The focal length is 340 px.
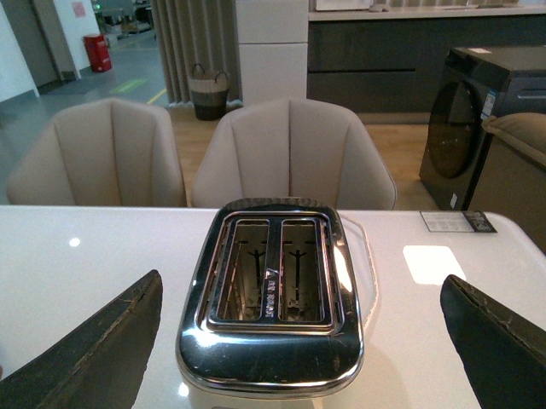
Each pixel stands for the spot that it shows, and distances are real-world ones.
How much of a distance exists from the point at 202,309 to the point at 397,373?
0.29 m

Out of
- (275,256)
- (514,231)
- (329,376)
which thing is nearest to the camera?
(329,376)

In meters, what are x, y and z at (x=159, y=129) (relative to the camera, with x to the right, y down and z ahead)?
(-0.304, -0.212, 0.903)

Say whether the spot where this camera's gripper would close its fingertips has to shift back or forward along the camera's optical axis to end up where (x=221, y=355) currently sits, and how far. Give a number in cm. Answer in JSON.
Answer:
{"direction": "forward", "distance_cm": 15.7}

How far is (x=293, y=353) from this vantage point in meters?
0.26

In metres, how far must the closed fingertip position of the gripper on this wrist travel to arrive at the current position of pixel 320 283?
0.23

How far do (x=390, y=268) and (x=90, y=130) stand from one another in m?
0.86

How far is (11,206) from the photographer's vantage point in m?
0.81

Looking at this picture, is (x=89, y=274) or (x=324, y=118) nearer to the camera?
(x=89, y=274)

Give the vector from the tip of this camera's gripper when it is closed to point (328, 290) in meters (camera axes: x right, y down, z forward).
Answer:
(0.043, 0.053, 0.211)

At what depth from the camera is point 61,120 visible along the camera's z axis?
93.3 cm

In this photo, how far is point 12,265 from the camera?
2.067 ft

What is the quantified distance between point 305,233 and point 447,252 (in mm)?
375

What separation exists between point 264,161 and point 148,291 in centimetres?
81.8

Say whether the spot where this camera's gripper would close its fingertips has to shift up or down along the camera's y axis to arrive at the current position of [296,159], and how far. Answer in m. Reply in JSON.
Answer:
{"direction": "up", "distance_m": 0.152}

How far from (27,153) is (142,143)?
311 mm

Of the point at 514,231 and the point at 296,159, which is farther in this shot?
the point at 296,159

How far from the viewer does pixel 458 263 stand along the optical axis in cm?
61.4

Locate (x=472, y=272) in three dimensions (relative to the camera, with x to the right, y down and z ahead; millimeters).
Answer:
(352, 113, 595)

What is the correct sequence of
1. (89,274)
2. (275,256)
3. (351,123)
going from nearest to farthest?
(275,256) < (89,274) < (351,123)

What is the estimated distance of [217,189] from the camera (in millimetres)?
839

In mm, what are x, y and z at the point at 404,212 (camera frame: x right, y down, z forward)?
(293, 9, 754)

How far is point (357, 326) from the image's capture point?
27.7 centimetres

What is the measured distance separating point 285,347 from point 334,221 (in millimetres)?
175

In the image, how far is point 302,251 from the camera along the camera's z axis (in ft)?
1.39

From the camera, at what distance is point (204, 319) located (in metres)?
0.29

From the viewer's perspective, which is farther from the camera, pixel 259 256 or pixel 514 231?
pixel 514 231
